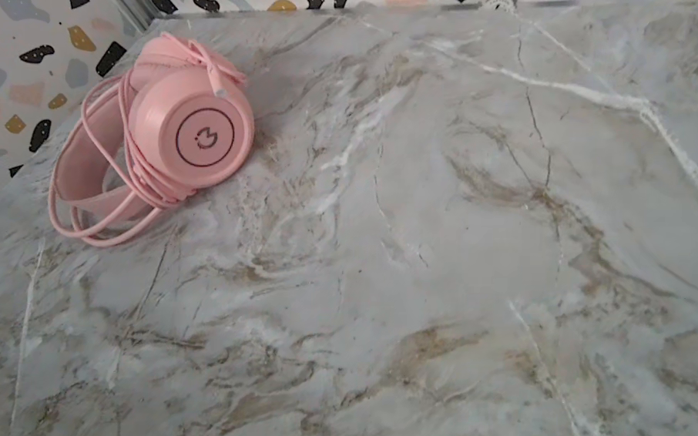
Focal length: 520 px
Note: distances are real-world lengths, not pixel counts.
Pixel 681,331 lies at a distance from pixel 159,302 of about 38 cm.
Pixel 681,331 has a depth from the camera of 26 cm.
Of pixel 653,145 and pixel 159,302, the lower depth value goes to pixel 653,145.
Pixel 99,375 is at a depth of 43 cm.
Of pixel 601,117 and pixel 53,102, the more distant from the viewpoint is pixel 53,102.
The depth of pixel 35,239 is 59 cm.
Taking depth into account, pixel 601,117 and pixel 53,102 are 74 cm apart.
